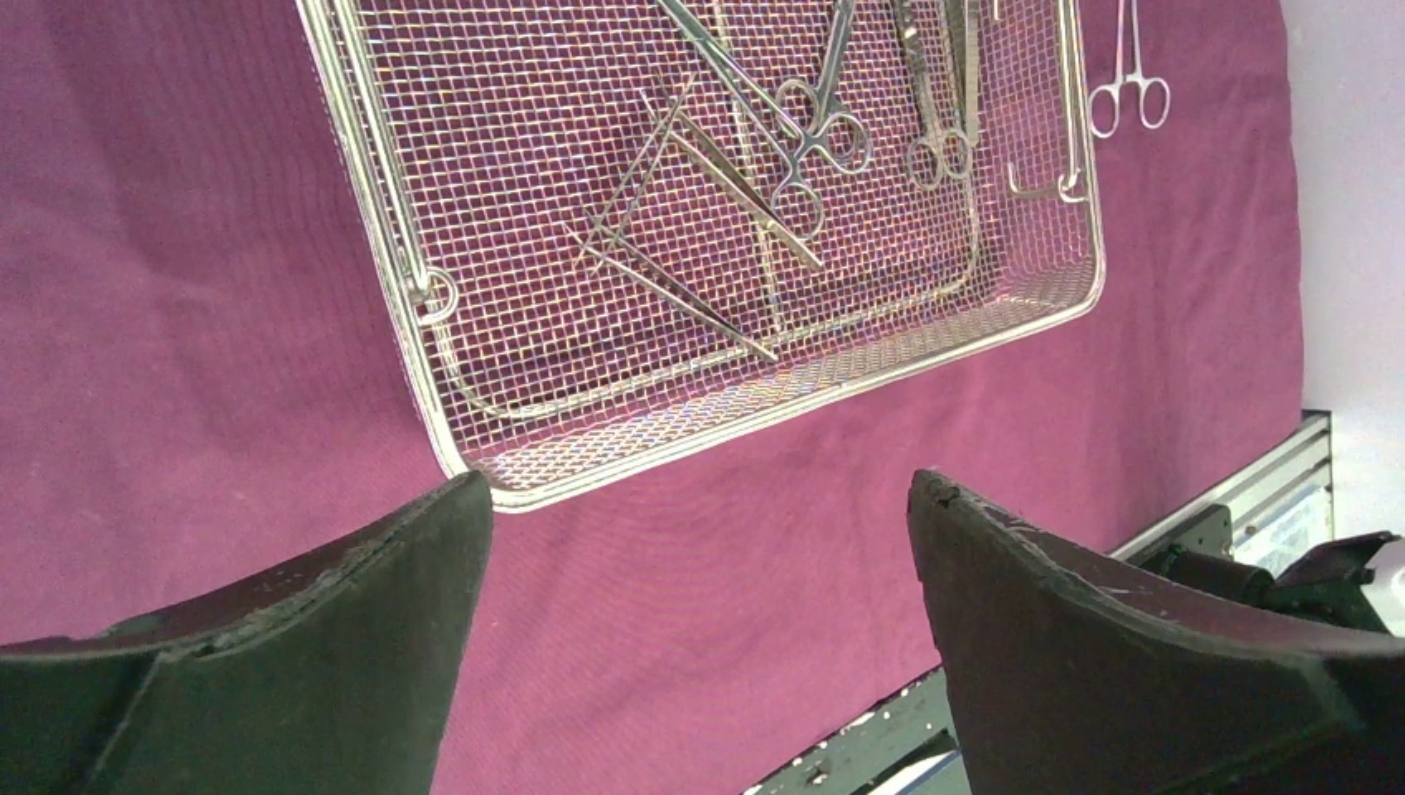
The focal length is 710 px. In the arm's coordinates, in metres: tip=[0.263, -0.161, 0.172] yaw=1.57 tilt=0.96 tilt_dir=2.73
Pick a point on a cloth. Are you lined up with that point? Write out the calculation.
Cloth: pixel (700, 625)
Spot straight below the gripper: (505, 432)
Offset right in the picture ≈ 0.094 m
Offset up in the picture ≈ -0.098 m
Picture right, in the arm's axes = (cos(yaw), sin(yaw)) = (cos(1.57), sin(1.57)) = (0.001, 1.000)
Picture up, in the arm's axes = (-sin(yaw), cos(yaw)) = (-1.000, 0.001)
Move = offset right * picture right + offset up * picture up = 0.094 * (0.001, 1.000) + (-0.098) * (-1.000, 0.001) = (0.098, 0.094) m
Target = tip + move = (0.263, -0.161) + (0.098, 0.094) = (0.361, -0.067) m
Distance to move = sqrt(0.098^2 + 0.094^2) = 0.136 m
Lined up (within 0.02 m)? 0.136 >= 0.02, so no
